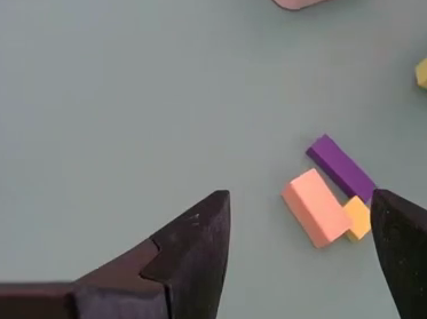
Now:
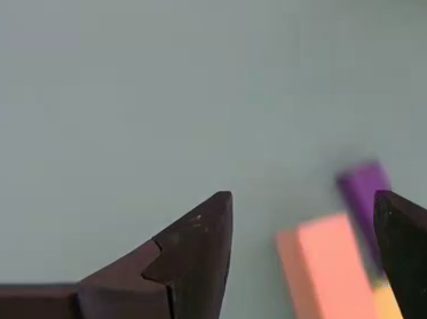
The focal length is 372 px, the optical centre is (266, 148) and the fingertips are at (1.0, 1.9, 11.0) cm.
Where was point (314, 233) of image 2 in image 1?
[299, 182]
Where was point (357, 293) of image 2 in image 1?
[334, 209]
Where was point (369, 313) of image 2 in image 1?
[344, 216]
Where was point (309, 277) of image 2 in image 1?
[305, 208]
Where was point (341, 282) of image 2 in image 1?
[323, 205]
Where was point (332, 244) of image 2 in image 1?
[311, 185]
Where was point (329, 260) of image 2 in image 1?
[312, 195]
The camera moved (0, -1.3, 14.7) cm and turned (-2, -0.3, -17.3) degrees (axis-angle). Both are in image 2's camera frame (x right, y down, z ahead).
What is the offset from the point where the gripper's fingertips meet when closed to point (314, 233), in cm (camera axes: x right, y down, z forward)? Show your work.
Match in image 1: (299, 182)
Lens distortion: small
Corrected for the turn = (299, 182) rotated by (2, 0.3, 17.3) degrees = (291, 178)
Disparity in y = 178 - 233 = -55 px
Pixels from centre = 178 - 148 = 30 px
Depth = (focal length · move down - pixels from centre · move ahead) / disparity = (372 · (-1.3) - 30 · 14.7) / (-55) = (-483.6 - 441) / (-55) = -924.6 / (-55) = 16.8 cm
Right of the camera = (x - centre x) · depth / focal length = (314 - 266) · 16.8 / 372 = 2.2 cm
Down from the camera = (y - centre y) · depth / focal length = (233 - 148) · 16.8 / 372 = 3.8 cm
Offset = (right, down, depth) - fingertips = (2.2, 3.8, 16.8) - (1.0, 1.9, 11.0) = (1.2, 1.9, 5.8) cm
Would the fingertips close on that exact spot? no
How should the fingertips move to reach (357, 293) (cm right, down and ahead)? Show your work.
Match in image 1: (334, 209)
Lens distortion: small
Corrected for the turn = (334, 209) rotated by (2, 0.3, 17.3) degrees = (316, 214)
Disparity in y = 214 - 293 = -79 px
Pixels from centre = 214 - 148 = 66 px
Depth = (focal length · move down - pixels from centre · move ahead) / disparity = (372 · (-1.3) - 66 · 14.7) / (-79) = (-483.6 - 970.2) / (-79) = -1453.8 / (-79) = 18.4 cm
Right of the camera = (x - centre x) · depth / focal length = (357 - 266) · 18.4 / 372 = 4.5 cm
Down from the camera = (y - centre y) · depth / focal length = (293 - 148) · 18.4 / 372 = 7.2 cm
Offset = (right, down, depth) - fingertips = (4.5, 7.2, 18.4) - (1.0, 1.9, 11.0) = (3.5, 5.3, 7.4) cm
Would the fingertips close on that exact spot? no
